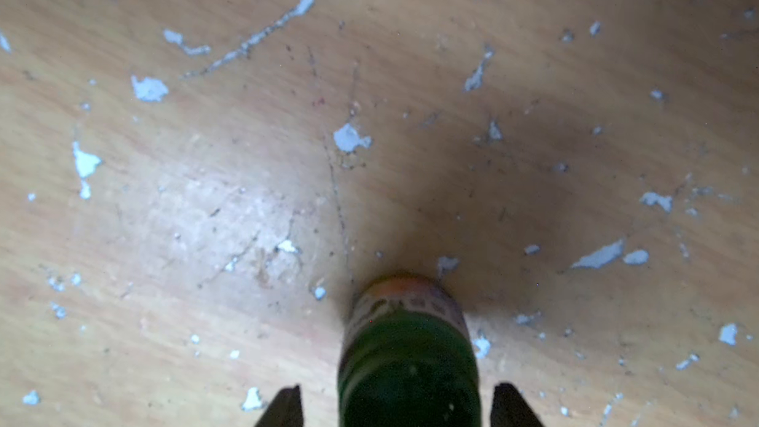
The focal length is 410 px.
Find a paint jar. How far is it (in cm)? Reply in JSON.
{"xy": [408, 400], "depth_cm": 8.8}
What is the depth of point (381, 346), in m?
0.088
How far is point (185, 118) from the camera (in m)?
0.101
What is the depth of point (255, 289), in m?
0.113
